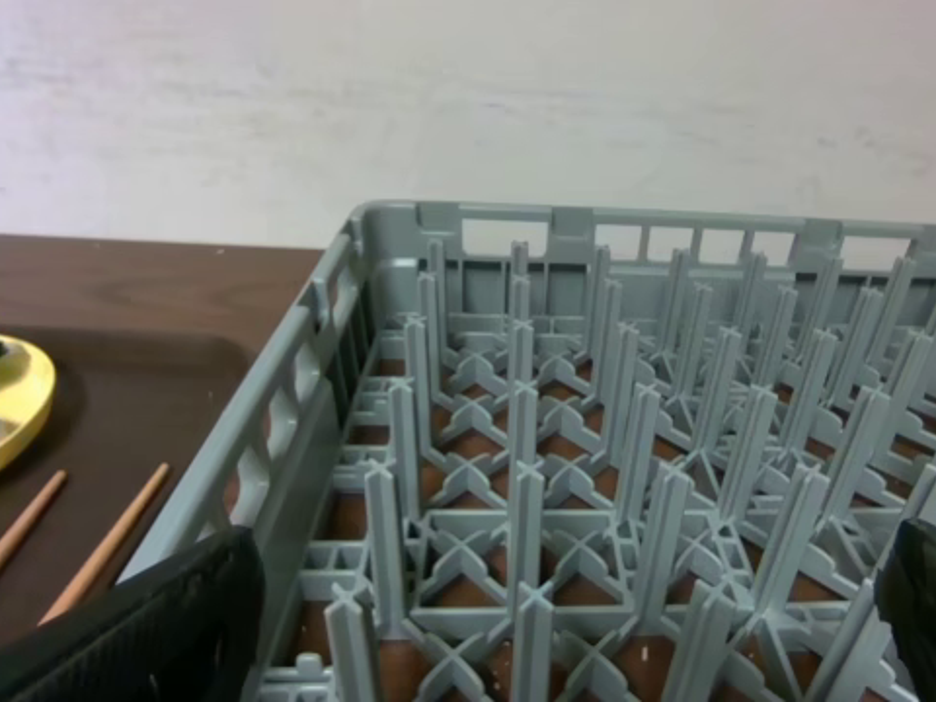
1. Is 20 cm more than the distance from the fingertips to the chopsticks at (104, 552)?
no
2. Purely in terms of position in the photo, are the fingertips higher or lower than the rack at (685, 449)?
lower
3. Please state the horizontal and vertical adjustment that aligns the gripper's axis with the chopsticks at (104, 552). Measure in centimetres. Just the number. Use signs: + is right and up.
[-20.8, -13.2]
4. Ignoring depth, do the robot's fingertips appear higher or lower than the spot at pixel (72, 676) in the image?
higher
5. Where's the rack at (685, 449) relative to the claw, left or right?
right
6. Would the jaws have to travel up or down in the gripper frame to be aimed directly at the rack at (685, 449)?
down
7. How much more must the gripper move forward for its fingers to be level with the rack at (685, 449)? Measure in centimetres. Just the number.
24.0
